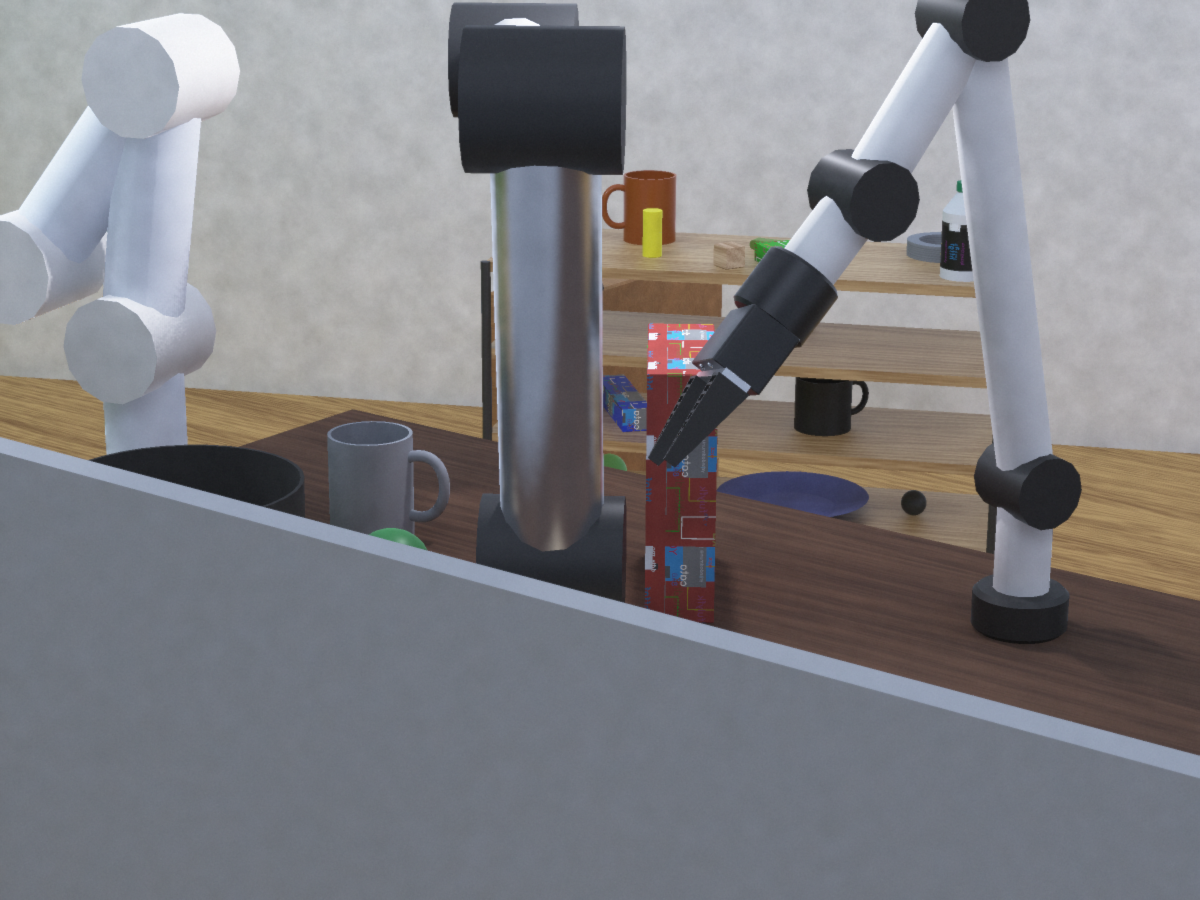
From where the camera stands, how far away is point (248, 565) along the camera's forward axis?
1.221 meters

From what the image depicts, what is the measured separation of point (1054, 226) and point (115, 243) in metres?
3.090

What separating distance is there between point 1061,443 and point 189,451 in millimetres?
3247

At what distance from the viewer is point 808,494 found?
369.2 centimetres

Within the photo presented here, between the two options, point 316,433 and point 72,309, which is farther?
point 72,309

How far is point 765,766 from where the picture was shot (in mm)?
1048

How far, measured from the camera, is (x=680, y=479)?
6.102ft

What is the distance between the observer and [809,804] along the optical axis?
103.8 cm

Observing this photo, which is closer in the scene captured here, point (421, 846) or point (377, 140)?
point (421, 846)

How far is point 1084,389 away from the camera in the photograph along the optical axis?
4885mm

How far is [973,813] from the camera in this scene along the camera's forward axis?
987mm

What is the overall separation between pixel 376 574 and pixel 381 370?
13.352 feet

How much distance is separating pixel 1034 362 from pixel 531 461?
0.409 meters

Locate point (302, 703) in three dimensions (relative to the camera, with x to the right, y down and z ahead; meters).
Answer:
(-0.155, 0.132, 1.222)

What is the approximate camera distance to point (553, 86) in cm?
152.5

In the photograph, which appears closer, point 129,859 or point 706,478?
point 129,859

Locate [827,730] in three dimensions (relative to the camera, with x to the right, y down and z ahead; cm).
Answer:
(9.9, 12.2, 102.3)
